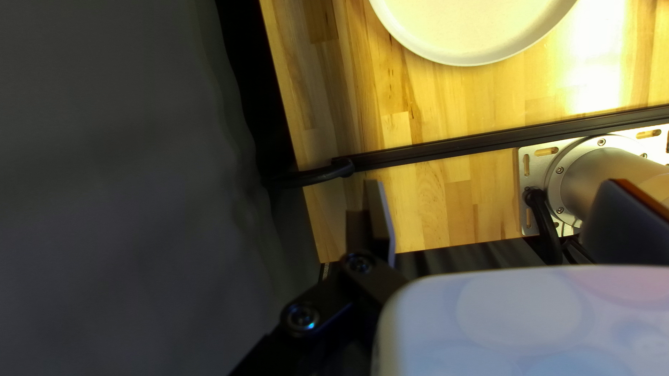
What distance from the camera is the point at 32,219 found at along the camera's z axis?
0.247 meters

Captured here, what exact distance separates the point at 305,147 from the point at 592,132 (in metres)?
0.355

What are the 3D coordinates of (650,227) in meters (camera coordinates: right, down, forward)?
(0.101, 0.010, 0.119)

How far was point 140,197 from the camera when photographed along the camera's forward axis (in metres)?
0.345

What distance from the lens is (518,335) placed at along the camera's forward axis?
66mm

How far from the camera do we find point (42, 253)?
250 mm

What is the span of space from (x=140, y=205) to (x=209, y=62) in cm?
25.4

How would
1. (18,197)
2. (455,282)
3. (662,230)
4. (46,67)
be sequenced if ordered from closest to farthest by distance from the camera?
(455,282)
(662,230)
(18,197)
(46,67)

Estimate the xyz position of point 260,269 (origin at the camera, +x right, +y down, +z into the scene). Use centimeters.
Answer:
(-11.1, 11.3, 56.5)

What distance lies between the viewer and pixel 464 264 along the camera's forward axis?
507 millimetres

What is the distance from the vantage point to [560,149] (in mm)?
464

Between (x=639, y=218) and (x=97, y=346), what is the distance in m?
0.337

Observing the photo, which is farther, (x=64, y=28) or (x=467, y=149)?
(x=467, y=149)

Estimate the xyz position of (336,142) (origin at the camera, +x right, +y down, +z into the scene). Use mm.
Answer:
(4, -69, 487)

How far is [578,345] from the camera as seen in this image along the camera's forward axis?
0.206 feet

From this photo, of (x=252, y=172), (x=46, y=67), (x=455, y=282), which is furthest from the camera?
(x=252, y=172)

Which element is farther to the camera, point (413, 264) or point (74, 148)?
point (413, 264)

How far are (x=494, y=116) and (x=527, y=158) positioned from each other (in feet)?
0.229

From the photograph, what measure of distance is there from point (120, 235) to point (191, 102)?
0.203m

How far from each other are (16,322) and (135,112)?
0.201 metres

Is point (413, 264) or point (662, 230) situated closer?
point (662, 230)

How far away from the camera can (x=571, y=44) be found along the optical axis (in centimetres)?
42.7

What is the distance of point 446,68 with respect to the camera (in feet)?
1.461
